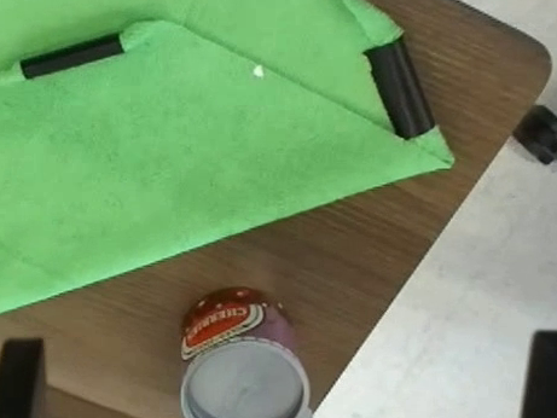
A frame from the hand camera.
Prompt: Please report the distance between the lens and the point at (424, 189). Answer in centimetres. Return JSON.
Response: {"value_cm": 46.3}

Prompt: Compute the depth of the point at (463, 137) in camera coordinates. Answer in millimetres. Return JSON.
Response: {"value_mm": 457}

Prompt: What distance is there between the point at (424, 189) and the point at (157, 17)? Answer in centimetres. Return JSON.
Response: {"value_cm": 15.8}

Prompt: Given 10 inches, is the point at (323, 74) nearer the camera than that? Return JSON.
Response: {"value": false}

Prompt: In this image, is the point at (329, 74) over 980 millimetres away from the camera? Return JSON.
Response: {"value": false}

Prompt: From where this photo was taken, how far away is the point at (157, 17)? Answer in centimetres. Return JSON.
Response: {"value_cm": 41.7}

